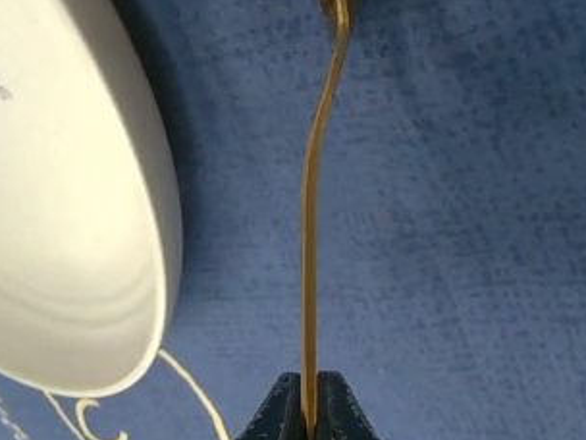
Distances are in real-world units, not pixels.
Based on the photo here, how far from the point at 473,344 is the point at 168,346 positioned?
0.114m

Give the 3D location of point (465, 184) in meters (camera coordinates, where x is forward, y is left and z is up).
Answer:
(0.142, -0.033, 0.007)

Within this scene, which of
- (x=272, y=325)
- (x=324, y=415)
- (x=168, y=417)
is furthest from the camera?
(x=168, y=417)

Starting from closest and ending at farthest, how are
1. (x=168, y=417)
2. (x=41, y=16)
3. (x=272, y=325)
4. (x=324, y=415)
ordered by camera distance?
(x=324, y=415) → (x=41, y=16) → (x=272, y=325) → (x=168, y=417)

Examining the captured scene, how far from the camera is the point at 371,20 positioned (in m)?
0.134

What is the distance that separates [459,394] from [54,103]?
0.127m

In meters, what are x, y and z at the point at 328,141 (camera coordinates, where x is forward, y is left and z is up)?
(0.156, -0.007, 0.016)

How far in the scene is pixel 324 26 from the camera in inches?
5.52

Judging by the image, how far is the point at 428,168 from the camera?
145 millimetres

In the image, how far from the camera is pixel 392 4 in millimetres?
130

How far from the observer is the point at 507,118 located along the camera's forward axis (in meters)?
0.129

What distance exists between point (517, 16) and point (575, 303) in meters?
0.058

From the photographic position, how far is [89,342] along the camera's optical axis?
0.247 metres

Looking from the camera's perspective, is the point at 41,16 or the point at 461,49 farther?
the point at 41,16

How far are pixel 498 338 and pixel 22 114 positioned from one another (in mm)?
140

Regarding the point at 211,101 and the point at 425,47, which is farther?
the point at 211,101

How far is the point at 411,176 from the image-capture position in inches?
5.86

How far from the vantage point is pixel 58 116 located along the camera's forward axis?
204mm

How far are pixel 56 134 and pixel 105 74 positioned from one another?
67 millimetres

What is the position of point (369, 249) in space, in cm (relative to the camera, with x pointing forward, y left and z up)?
(16.8, -1.7, -0.7)

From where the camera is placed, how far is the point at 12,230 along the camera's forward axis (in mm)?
254

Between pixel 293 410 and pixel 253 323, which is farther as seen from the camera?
pixel 253 323

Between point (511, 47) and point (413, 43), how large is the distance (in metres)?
0.018
